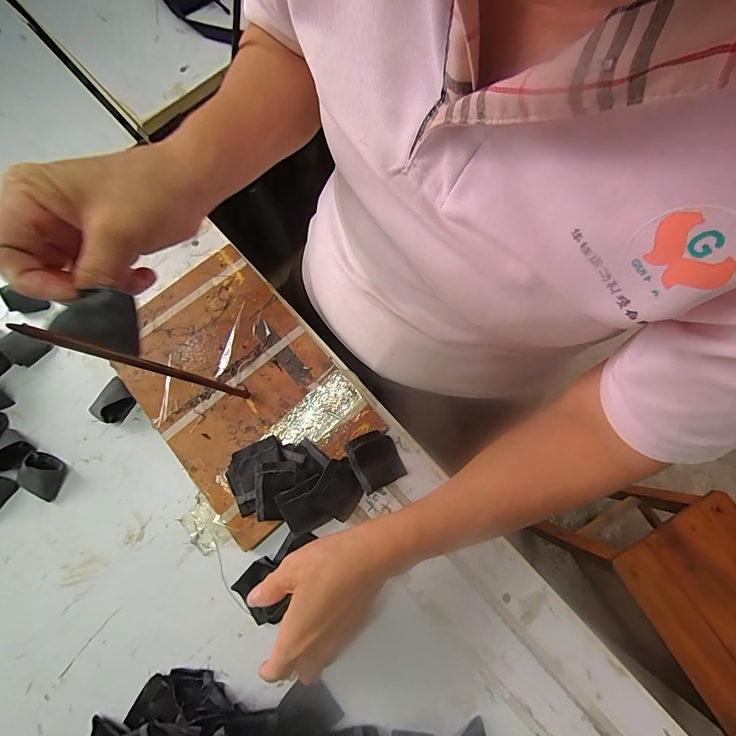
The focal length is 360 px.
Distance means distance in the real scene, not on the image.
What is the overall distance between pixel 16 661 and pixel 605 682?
20.93 inches

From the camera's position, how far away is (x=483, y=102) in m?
0.15

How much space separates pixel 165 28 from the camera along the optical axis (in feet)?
1.61

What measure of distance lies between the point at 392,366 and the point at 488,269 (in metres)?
0.17

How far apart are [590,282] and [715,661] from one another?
2.571 ft

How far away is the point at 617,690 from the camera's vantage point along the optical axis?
12.21 inches

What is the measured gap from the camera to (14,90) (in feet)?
1.57

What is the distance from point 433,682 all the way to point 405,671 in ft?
0.09

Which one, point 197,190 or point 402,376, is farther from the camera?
point 402,376

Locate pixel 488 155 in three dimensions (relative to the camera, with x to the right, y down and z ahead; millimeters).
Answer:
(60, -105, 177)

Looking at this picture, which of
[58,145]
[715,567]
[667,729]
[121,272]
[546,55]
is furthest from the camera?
[715,567]

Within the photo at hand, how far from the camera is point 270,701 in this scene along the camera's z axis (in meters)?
0.31

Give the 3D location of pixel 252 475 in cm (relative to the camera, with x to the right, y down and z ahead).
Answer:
(-10.9, 10.2, 33.7)

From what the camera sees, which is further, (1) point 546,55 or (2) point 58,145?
(2) point 58,145

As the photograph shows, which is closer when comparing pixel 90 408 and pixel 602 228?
pixel 602 228

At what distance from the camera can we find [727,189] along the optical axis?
11.8cm

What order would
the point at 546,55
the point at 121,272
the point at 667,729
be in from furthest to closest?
the point at 667,729
the point at 121,272
the point at 546,55

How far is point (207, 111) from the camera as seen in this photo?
24.1cm

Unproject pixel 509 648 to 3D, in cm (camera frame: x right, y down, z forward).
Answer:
(12.6, 25.0, 31.8)

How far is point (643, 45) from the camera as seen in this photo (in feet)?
0.34

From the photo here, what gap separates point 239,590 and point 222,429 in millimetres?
149

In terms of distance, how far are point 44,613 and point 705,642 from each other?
2.962ft

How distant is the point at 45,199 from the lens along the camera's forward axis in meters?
0.18
